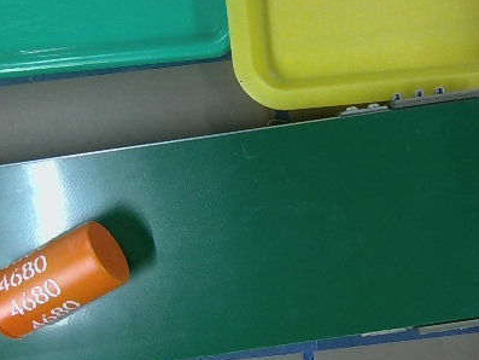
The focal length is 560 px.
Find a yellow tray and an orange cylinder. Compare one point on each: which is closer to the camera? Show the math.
Yellow tray: at (334, 25), depth ≈ 42.6 cm
Orange cylinder: at (82, 265), depth ≈ 35.5 cm
Depths: 35.5 < 42.6
Closer to the camera: orange cylinder
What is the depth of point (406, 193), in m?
0.380
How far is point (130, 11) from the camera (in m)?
0.420
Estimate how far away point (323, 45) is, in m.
0.428
